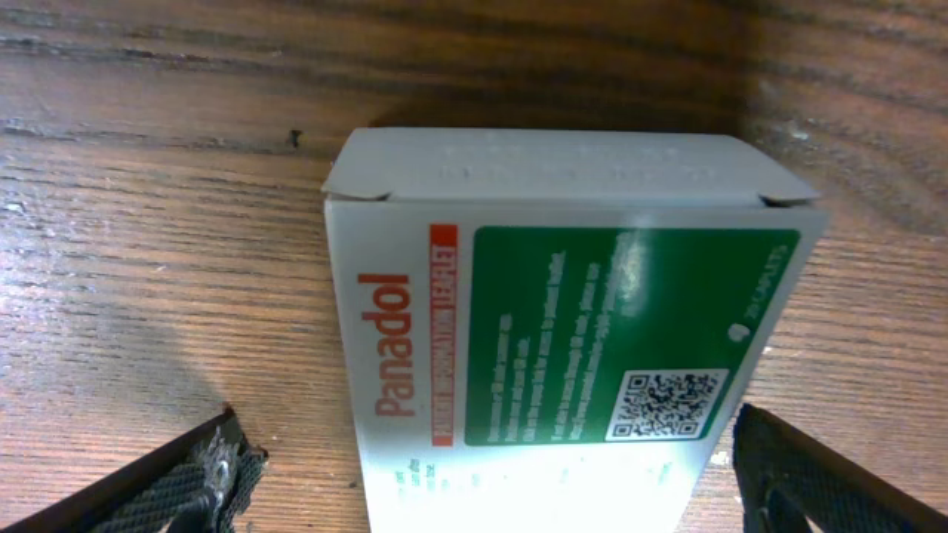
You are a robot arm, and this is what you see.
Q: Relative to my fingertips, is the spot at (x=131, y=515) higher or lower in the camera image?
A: lower
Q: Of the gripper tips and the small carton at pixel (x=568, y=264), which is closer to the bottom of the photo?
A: the gripper tips
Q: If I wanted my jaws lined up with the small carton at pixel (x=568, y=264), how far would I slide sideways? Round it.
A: right 0.01 m
